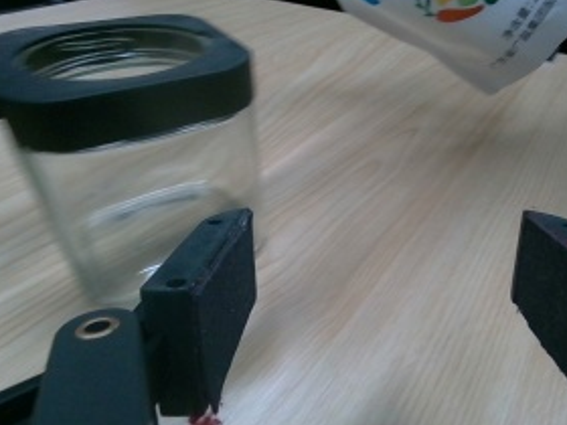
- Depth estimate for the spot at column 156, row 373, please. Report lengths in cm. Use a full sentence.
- Along the camera's viewing axis, the spot at column 156, row 373 is 7.0 centimetres out.
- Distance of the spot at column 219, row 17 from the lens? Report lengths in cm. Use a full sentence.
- The spot at column 219, row 17 has a depth from the camera of 49.6 centimetres.
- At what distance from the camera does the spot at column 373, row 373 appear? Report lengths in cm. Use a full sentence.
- The spot at column 373, row 373 has a depth from the camera of 14.2 centimetres.
